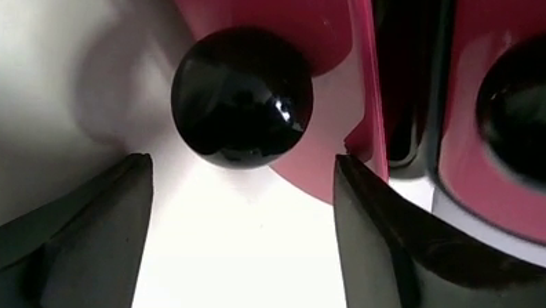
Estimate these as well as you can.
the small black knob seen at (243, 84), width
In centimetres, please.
Just about 2.9 centimetres.
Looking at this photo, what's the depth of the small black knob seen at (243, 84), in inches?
4.1 inches from the camera.
